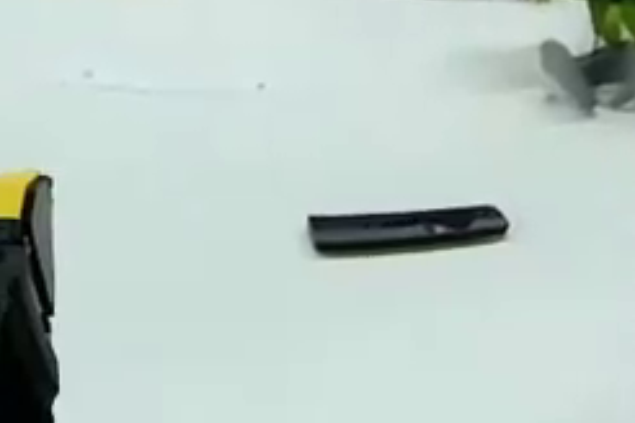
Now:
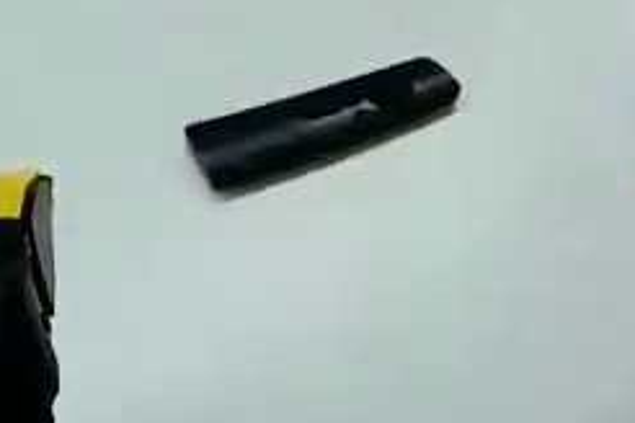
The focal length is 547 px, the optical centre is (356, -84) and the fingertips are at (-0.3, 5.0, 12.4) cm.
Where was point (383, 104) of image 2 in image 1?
[450, 227]
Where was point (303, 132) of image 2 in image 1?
[389, 233]
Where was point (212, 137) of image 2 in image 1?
[326, 224]
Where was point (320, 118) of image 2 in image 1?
[403, 226]
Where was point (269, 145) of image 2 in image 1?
[364, 236]
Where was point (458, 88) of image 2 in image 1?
[507, 226]
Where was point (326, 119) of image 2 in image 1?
[407, 228]
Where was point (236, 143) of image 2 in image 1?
[341, 230]
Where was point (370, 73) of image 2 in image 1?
[448, 209]
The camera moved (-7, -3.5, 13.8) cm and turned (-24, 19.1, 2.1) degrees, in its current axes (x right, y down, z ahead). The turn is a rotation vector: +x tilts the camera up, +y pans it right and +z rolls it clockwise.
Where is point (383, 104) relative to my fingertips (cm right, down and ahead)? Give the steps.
Same point in image 1: (450, 227)
Lens distortion: too large to triangulate
Estimated depth: about 26.7 cm
Right of the camera: about 1.4 cm
Down from the camera: about 9.6 cm
Offset = (right, down, depth) - fingertips = (1.4, 9.6, 26.7) - (-0.3, 5.0, 12.4) = (1.7, 4.6, 14.3) cm
Between the fingers? no
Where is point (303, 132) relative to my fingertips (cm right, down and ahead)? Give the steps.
Same point in image 1: (389, 233)
Lens distortion: too large to triangulate
Estimated depth: about 23.9 cm
Right of the camera: about -2.5 cm
Down from the camera: about 10.0 cm
Offset = (right, down, depth) - fingertips = (-2.5, 10.0, 23.9) - (-0.3, 5.0, 12.4) = (-2.2, 5.0, 11.5) cm
Between the fingers? no
